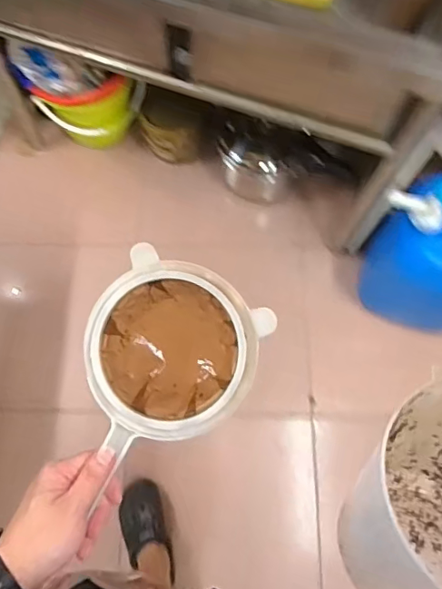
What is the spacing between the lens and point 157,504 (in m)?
1.286

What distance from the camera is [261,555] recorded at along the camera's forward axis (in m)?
1.339

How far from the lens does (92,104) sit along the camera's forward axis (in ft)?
4.685

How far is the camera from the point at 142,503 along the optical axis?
1262 millimetres

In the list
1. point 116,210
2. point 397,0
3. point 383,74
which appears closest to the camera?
point 383,74

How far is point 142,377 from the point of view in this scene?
0.495 metres

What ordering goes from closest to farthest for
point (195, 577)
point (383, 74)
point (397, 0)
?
point (383, 74) < point (397, 0) < point (195, 577)

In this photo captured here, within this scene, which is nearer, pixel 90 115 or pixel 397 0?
pixel 397 0

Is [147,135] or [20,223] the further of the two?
[20,223]

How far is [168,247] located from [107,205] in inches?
9.62

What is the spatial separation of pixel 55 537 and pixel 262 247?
1301 mm

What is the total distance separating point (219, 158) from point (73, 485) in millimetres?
1223

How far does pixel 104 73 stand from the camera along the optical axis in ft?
4.370

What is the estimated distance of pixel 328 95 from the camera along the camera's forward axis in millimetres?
1062

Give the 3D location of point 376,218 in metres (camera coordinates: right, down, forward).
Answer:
(0.397, -0.198, 1.339)

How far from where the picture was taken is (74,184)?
1.651 meters

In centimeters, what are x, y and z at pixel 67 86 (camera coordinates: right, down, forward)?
(-42.7, -58.0, 137.5)

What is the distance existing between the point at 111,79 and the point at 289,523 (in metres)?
1.270

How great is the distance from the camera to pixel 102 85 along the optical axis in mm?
1385

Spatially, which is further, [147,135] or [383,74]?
[147,135]

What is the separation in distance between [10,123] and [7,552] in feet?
4.827

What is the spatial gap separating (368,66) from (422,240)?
0.433 meters

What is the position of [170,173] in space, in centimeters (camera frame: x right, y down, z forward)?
(-16.3, -38.7, 161.2)
